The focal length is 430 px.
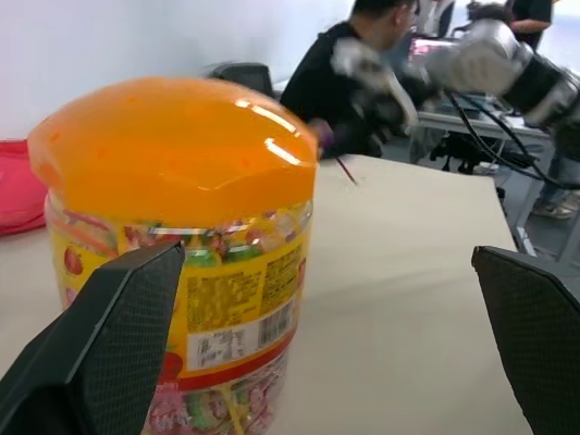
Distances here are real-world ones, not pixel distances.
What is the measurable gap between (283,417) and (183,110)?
0.698 ft

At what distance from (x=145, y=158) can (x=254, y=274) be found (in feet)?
0.209

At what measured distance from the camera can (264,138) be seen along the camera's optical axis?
7.01 inches

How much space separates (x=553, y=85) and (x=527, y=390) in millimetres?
399

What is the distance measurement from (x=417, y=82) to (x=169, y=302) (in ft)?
1.259

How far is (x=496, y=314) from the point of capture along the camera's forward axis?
8.9cm

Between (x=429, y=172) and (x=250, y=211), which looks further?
(x=429, y=172)

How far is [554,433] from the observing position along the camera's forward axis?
6.8cm

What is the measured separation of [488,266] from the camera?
0.094m

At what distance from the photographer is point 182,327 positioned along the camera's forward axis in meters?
0.186

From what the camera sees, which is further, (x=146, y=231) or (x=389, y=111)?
(x=389, y=111)

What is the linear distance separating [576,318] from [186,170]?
0.130 metres

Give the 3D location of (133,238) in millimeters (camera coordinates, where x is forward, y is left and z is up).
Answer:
(170, 61, -8)

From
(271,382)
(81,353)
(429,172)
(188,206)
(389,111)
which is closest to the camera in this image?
(81,353)

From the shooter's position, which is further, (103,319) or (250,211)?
(250,211)

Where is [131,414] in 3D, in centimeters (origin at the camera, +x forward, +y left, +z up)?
(6.9, 2.6, -3.2)

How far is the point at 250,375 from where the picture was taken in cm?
21.1

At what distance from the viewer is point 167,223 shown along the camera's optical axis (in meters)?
0.165

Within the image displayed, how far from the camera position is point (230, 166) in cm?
16.3

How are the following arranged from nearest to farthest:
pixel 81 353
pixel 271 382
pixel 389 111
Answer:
pixel 81 353
pixel 271 382
pixel 389 111

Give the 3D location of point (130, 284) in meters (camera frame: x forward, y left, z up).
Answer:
(0.071, 0.026, -0.011)

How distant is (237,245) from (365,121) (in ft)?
0.928

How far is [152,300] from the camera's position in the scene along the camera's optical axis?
3.13 inches
